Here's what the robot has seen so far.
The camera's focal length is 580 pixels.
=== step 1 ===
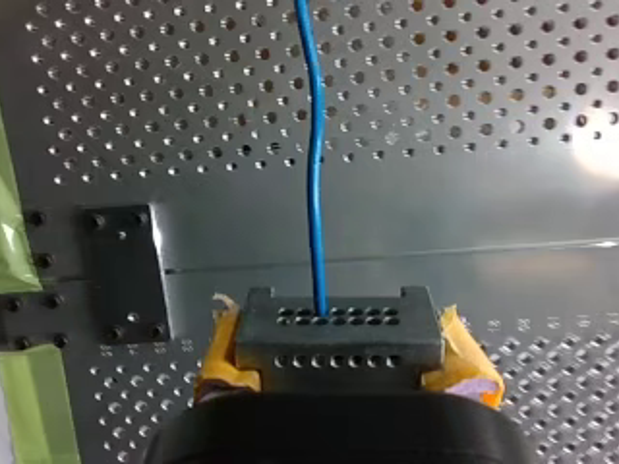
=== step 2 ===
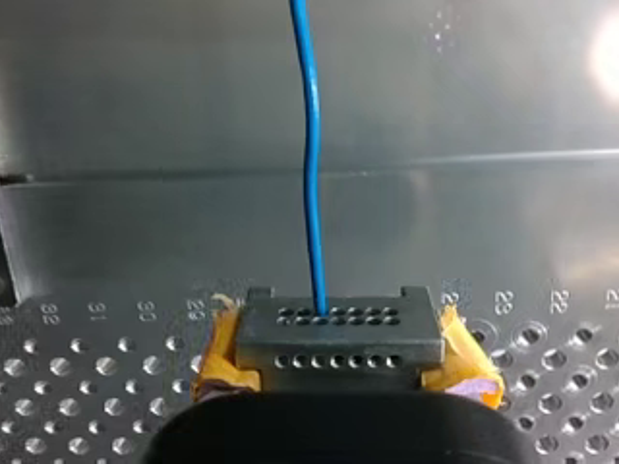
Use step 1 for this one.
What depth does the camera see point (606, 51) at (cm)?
36.5cm

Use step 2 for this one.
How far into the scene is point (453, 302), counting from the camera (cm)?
22.0cm

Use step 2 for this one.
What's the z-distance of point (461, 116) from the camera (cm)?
19.9cm

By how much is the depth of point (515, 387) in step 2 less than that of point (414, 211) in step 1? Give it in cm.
16.4cm

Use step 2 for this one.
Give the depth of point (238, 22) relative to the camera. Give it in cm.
19.7cm

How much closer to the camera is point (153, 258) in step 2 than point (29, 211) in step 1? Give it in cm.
18.7cm

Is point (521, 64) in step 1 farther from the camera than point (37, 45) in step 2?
yes

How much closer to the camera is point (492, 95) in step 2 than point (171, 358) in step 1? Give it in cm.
23.1cm

